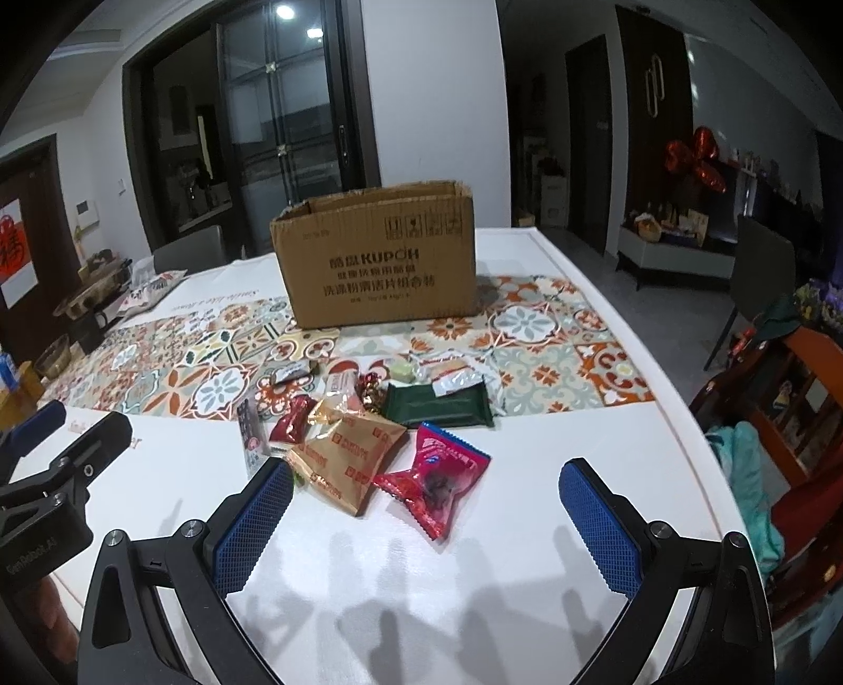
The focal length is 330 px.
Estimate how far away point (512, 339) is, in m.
0.353
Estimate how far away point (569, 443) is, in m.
0.237
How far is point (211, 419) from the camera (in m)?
0.291
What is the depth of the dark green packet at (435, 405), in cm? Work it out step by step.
Actual size ~ 9.1 cm
Endpoints: (382, 406), (489, 405)
Size in pixels = sqrt((489 - 382)**2 + (406 - 405)**2) = 107 px
Depth = focal length * actual size / size in pixels = 330 * 9.1 / 107 = 28.1 cm
